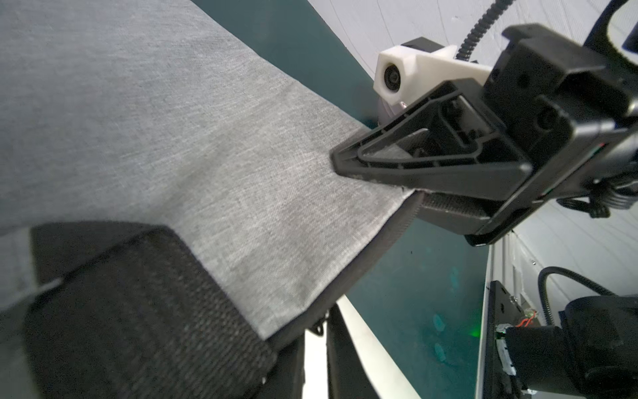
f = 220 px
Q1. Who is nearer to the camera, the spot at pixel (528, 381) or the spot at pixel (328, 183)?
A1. spot at pixel (328, 183)

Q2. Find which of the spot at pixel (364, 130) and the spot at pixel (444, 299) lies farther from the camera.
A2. spot at pixel (444, 299)

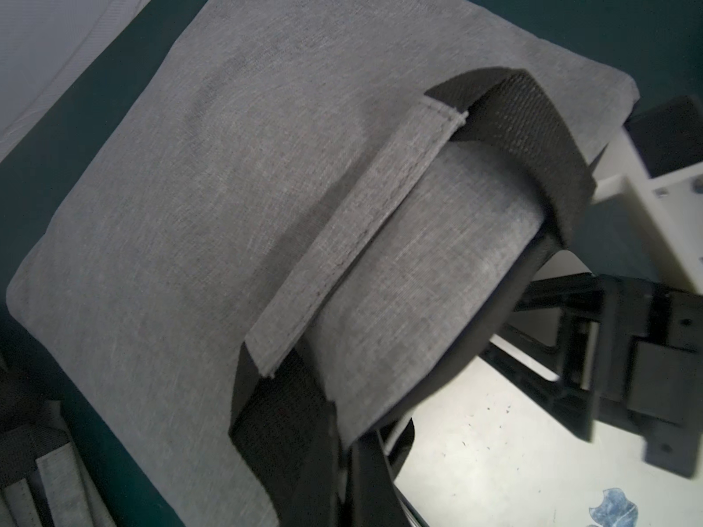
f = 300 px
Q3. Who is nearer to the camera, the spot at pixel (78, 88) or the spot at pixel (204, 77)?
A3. spot at pixel (204, 77)

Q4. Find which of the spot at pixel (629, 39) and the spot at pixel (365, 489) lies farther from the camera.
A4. spot at pixel (629, 39)

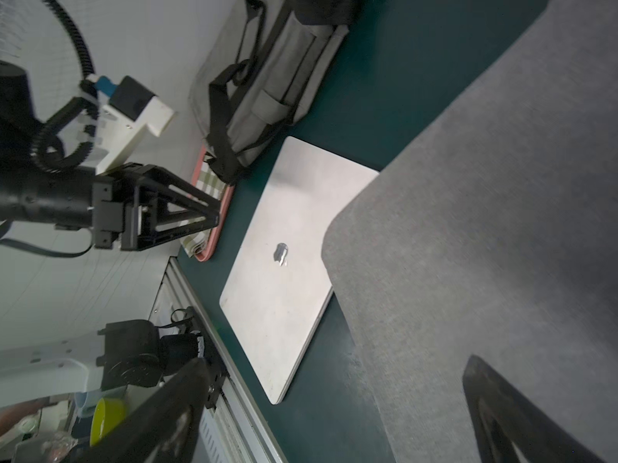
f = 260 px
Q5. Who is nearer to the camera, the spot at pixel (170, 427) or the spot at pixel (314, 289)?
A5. spot at pixel (170, 427)

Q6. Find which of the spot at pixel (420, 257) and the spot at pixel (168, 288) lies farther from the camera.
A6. spot at pixel (168, 288)

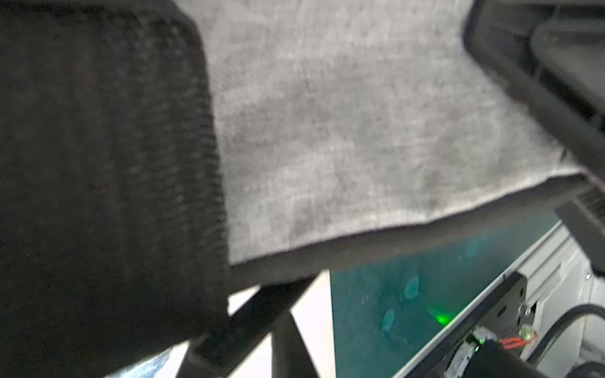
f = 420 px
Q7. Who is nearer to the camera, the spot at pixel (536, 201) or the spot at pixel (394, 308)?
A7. spot at pixel (536, 201)

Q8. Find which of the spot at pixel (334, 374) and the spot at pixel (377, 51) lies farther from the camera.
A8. spot at pixel (334, 374)

